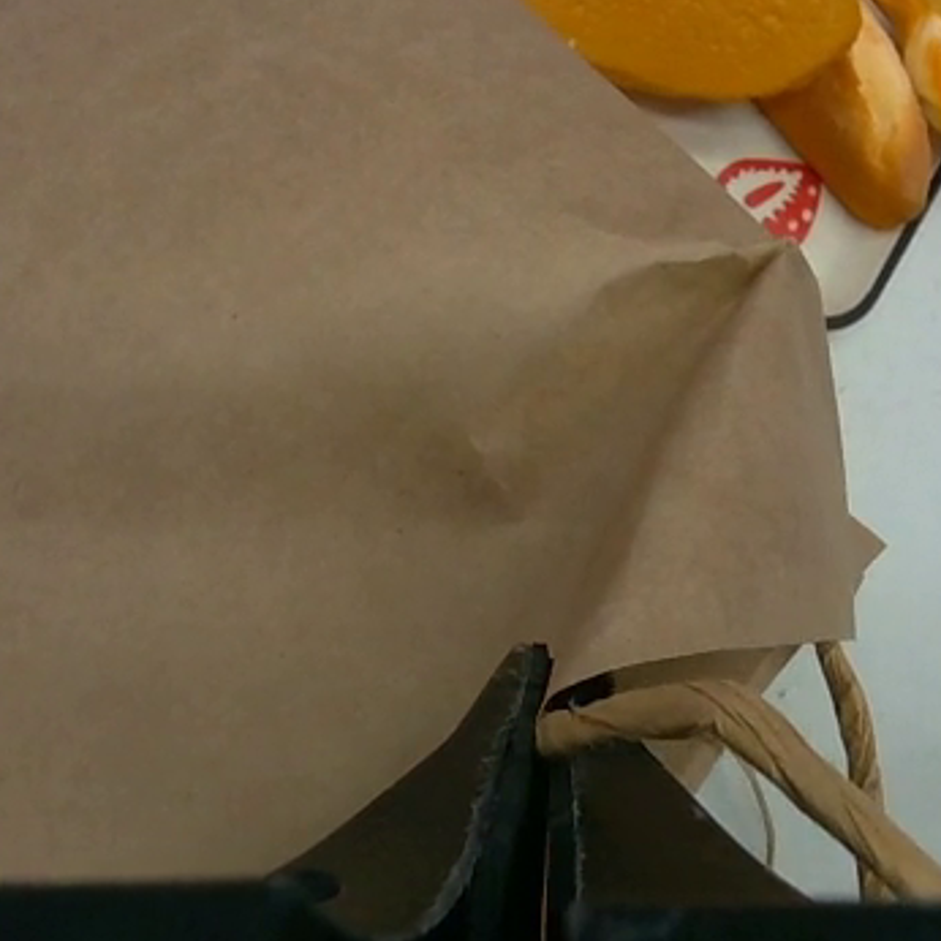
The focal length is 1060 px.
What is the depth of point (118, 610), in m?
0.234
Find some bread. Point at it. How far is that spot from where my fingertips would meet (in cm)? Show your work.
Where the fingertips would meet: pixel (570, 657), depth ≈ 14.8 cm
Bread: pixel (858, 126), depth ≈ 44.4 cm
Forward = object depth - fingertip depth = 44.4 - 14.8 = 29.6 cm
Right of the fingertips ≈ 10.4 cm
Down from the fingertips ≈ -17.3 cm
Distance = √(forward² + right² + down²) = √(29.6² + 10.4² + (-17.3)²) = 35.8 cm
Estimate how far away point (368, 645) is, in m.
0.226
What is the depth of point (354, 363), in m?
0.227
